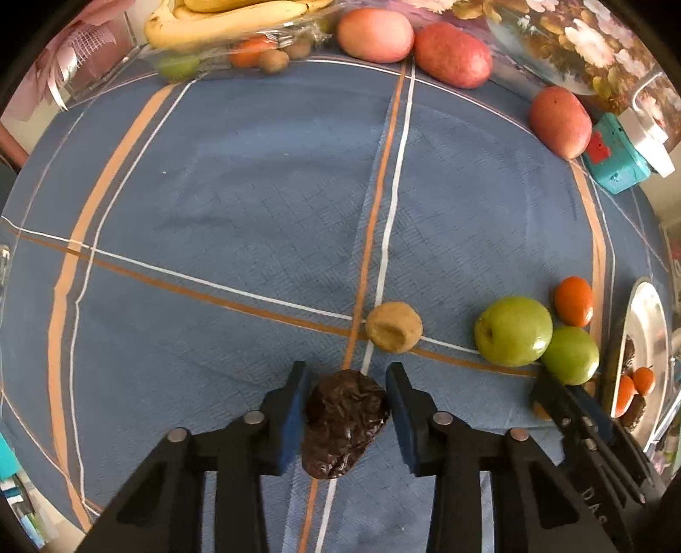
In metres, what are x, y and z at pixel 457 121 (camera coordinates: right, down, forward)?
(0.089, -0.141, 0.158)

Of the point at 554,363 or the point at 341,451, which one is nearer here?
the point at 341,451

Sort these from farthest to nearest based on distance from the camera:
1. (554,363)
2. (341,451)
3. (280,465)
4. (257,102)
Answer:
(257,102), (554,363), (341,451), (280,465)

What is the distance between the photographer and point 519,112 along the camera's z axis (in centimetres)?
17.9

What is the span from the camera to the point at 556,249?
0.483 feet

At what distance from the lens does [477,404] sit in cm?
12.8

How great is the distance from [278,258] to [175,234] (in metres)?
0.068

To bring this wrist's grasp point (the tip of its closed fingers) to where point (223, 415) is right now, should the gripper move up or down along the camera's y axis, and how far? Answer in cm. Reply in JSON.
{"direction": "down", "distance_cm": 2.6}

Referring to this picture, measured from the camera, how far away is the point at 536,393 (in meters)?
0.130

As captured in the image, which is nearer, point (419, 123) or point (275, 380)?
point (275, 380)

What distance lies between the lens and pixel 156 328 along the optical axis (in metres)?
0.118

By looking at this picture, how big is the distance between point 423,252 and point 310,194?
71 mm

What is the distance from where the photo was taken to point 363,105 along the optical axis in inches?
5.99

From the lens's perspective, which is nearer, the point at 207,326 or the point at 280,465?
the point at 280,465

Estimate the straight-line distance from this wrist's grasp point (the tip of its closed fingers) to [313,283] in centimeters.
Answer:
4.5

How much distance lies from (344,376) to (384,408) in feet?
0.073

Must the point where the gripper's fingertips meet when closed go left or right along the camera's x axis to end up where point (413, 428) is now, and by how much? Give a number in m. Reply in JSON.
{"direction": "right", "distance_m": 0.022}

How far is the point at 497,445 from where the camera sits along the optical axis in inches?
2.53

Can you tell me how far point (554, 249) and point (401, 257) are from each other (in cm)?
12.8

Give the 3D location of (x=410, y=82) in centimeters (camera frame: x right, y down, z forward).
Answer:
(5.7, -18.7, 16.3)

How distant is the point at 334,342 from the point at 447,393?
0.068 metres

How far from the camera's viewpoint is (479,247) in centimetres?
14.2

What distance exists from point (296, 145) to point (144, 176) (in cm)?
11.5

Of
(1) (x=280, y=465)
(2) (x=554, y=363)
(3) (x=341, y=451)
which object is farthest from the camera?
(2) (x=554, y=363)

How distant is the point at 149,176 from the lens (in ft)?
0.432

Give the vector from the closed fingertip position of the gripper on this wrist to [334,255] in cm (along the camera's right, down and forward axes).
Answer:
(-0.5, -5.7, 0.3)

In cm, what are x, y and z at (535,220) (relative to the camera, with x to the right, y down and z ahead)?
(14.0, -5.8, 14.9)
